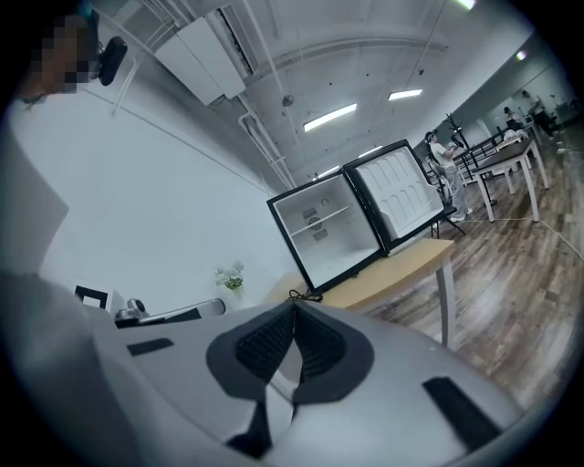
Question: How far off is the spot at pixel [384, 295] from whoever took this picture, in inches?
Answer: 15.2 in.

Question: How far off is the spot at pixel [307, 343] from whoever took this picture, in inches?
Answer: 3.3 in.

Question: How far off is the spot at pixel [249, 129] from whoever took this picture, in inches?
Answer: 66.1 in.

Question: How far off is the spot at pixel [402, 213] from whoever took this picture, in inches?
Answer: 21.8 in.

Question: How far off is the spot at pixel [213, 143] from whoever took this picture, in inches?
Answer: 52.7 in.

